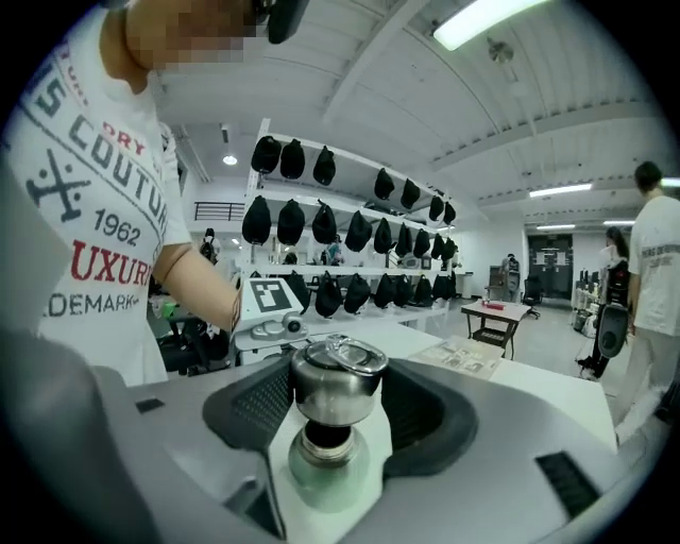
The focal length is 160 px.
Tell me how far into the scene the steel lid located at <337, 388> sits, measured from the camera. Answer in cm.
I'd say 8.1 cm.
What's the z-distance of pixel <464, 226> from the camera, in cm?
I'd say 415.2 cm.
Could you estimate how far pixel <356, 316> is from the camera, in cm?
Roughly 114.1 cm from the viewpoint.
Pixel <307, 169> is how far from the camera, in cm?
Maybe 114.1 cm.
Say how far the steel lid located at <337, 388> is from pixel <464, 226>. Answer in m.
Just about 5.870 m.
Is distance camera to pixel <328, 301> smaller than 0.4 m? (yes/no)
No.
